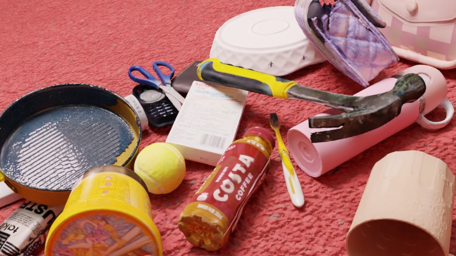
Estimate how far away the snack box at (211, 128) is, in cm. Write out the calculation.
Opposite edges: (223, 86), (191, 160)
Real size parallel to the image plane ≈ 11.3 cm
Apparent size = √((223 - 191)² + (160 - 86)²) = 81 px
Focal length ≈ 540 px
Depth = focal length · real size / apparent size = 540 · 11.3 / 81 = 75.3 cm
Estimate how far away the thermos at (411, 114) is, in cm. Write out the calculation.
Opposite edges: (289, 151), (447, 88)
Real size parallel to the image plane ≈ 20.4 cm
Apparent size = √((447 - 289)² + (151 - 88)²) = 170 px
Depth = focal length · real size / apparent size = 540 · 20.4 / 170 = 64.8 cm
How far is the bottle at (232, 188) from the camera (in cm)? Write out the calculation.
Opposite edges: (268, 130), (192, 245)
Real size parallel to the image plane ≈ 16.1 cm
Apparent size = √((268 - 192)² + (245 - 130)²) = 138 px
Depth = focal length · real size / apparent size = 540 · 16.1 / 138 = 63.0 cm
